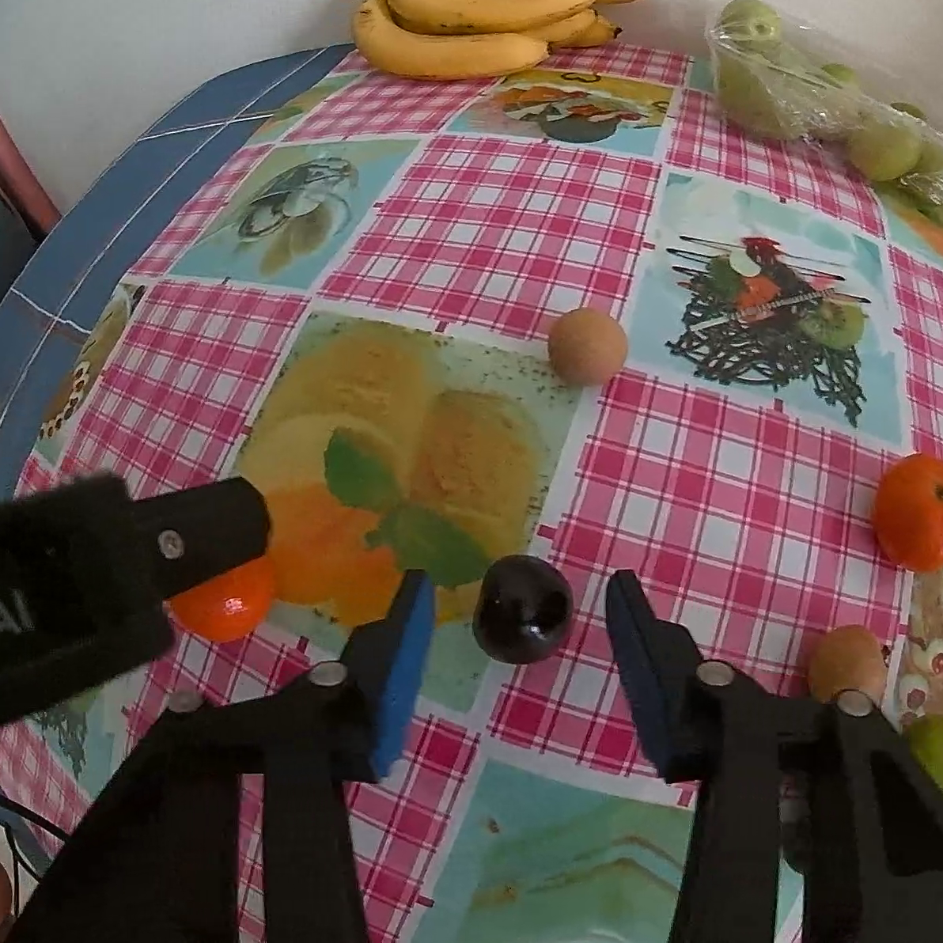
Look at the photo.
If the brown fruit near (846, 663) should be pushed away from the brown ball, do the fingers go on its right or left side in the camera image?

Left.

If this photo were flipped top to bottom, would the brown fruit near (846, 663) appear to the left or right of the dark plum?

Right.

